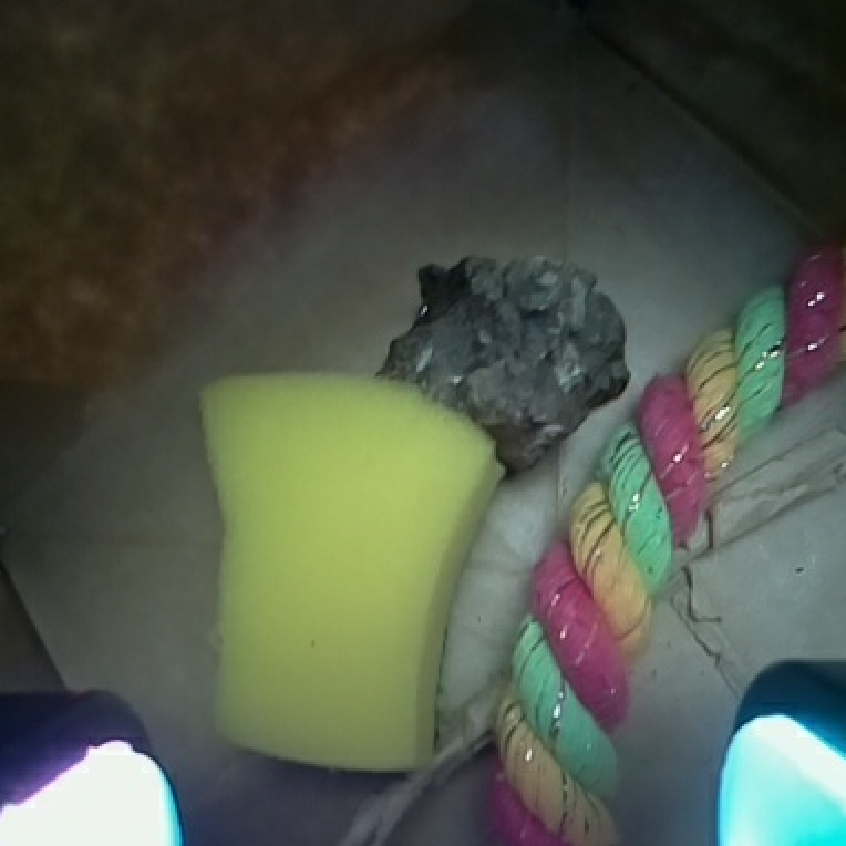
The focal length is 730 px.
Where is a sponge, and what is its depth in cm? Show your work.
Position in the image: (357, 483)
Opposite edges: (352, 377), (352, 767)
Span in the image = 767 − 377 = 390 px
Actual span ≈ 5.6 cm
Distance = focal length × actual span / span in the image = 730 × 5.6 / 390 = 10.5 cm
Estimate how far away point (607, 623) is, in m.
0.11
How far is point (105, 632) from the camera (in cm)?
13.0
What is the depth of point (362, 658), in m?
0.10
